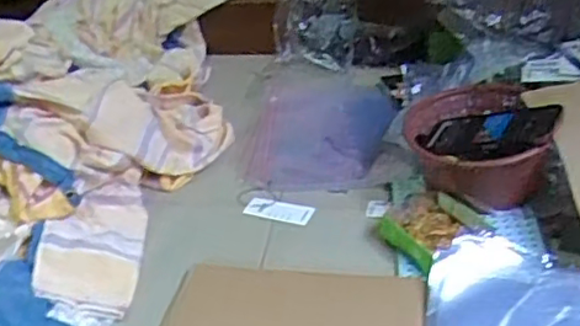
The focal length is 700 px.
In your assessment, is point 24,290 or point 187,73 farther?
point 187,73

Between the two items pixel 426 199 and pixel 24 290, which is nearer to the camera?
pixel 24 290

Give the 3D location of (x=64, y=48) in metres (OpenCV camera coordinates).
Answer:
(-0.322, -0.164, 0.993)

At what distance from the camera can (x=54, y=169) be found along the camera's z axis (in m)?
0.85

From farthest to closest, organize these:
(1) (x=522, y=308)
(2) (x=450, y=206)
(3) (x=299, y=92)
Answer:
(3) (x=299, y=92), (2) (x=450, y=206), (1) (x=522, y=308)

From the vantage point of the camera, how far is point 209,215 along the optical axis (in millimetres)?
903

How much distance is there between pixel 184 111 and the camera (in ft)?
3.39

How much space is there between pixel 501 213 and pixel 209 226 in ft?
1.18

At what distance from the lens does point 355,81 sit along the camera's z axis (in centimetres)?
122.5

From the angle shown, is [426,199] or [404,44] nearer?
[426,199]

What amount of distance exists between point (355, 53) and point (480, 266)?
559mm

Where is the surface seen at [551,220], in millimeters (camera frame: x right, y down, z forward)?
(305, 67, 826)

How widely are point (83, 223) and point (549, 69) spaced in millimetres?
664

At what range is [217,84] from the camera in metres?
1.22

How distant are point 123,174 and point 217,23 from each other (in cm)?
45.0

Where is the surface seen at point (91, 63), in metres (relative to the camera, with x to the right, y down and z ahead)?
(-0.288, -0.145, 1.009)

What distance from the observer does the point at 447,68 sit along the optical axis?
39.99 inches

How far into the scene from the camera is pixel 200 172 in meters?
0.98

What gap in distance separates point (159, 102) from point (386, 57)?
1.331 feet

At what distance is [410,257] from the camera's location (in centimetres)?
80.0

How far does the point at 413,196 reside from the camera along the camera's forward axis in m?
0.88

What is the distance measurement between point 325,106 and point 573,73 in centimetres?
35.5

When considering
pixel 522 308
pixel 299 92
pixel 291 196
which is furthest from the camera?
pixel 299 92
